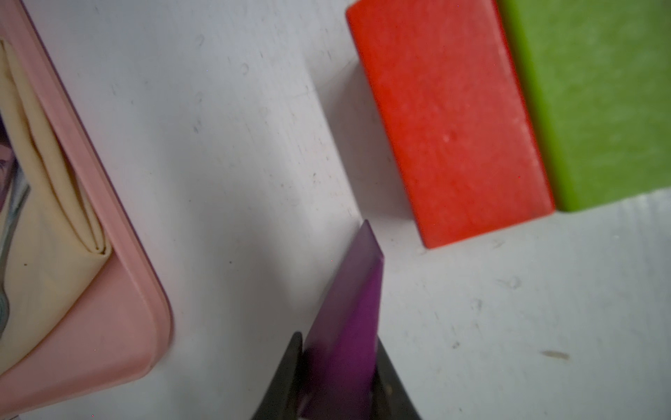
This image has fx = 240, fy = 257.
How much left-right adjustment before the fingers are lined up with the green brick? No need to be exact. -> 5 centimetres to the right
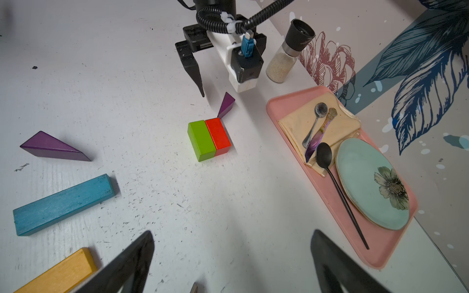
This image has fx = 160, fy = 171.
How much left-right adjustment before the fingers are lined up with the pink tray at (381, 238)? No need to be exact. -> 30 centimetres to the right
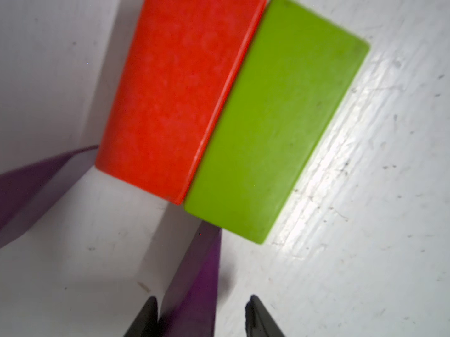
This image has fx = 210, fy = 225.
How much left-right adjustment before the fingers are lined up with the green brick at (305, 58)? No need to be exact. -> 3 centimetres to the right
